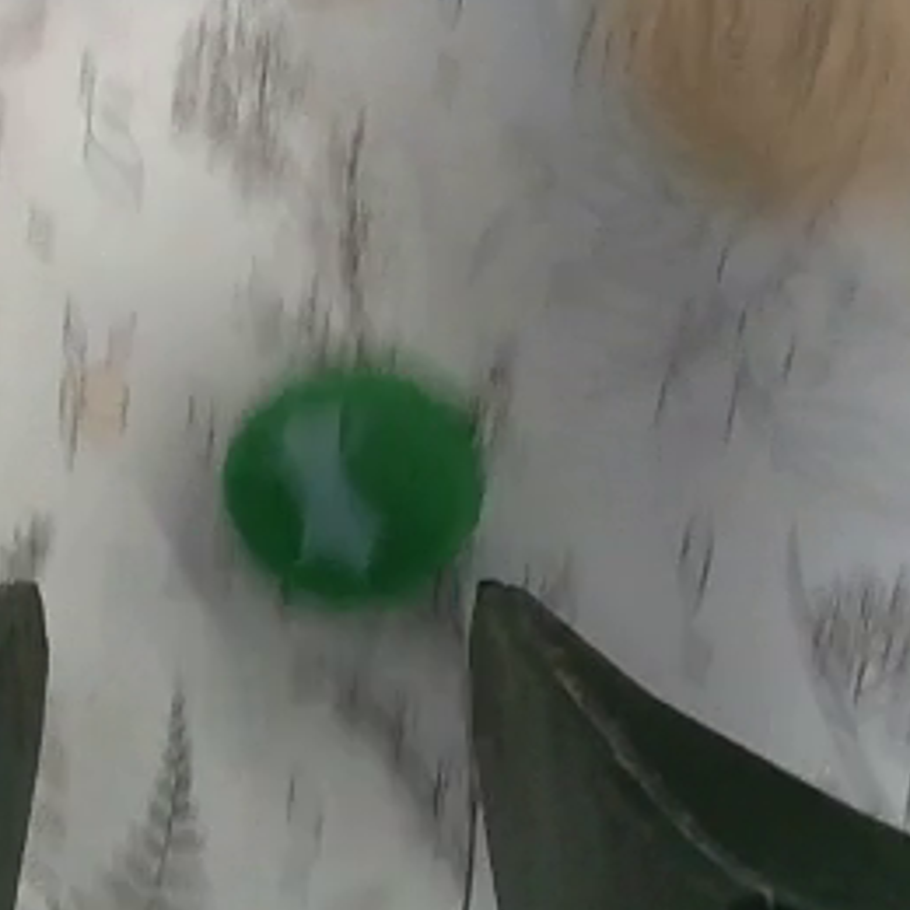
How wide should I open the fingers to get around the green cap near <351, 474>? A rough figure will do.
0.03 metres
